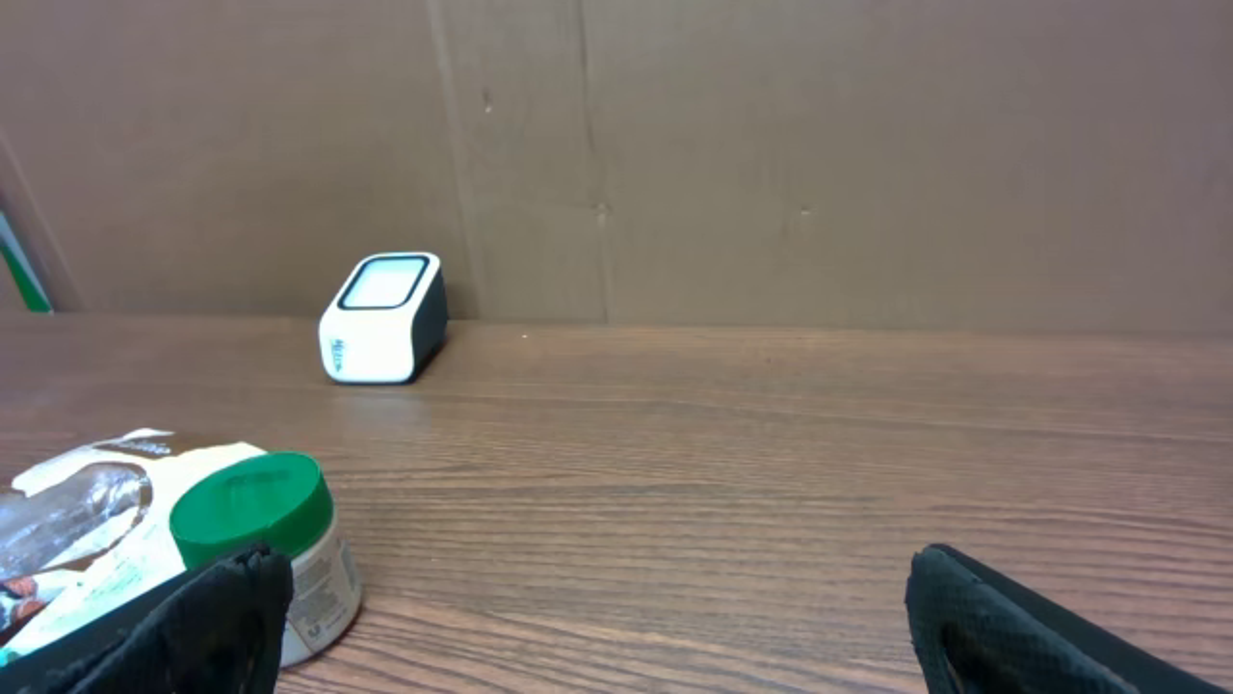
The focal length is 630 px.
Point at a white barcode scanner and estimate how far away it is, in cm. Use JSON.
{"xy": [382, 320], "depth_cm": 54.9}
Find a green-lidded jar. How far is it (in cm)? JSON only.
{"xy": [262, 502], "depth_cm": 28.5}
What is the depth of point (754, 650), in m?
0.292
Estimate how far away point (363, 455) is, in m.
0.465
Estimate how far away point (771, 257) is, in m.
0.591
